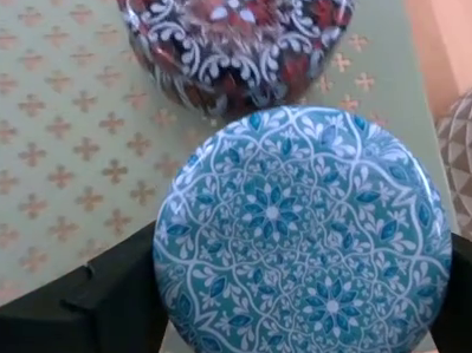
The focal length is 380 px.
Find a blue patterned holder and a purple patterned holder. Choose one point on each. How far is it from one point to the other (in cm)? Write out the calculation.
Blue patterned holder: pixel (302, 240), depth ≈ 7.8 cm
Purple patterned holder: pixel (236, 21), depth ≈ 9.4 cm
Gap across the image ≈ 5.3 cm
Depth gap = 9.4 − 7.8 = 1.6 cm
Total distance = √(gap across the image² + depth gap²) = √(5.3² + 1.6²) = 5.5 cm
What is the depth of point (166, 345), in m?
0.110
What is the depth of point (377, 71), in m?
0.140
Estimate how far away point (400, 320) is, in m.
0.077
